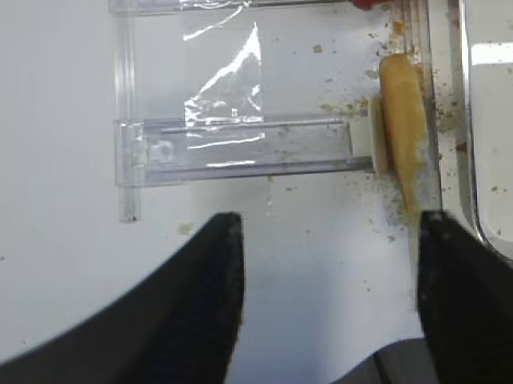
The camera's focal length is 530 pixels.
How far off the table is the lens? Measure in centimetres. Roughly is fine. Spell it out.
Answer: Thirty-one centimetres.
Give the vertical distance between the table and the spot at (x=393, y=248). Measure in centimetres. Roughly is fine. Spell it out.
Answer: Zero centimetres.
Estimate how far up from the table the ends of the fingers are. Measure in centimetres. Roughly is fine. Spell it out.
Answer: Nineteen centimetres.
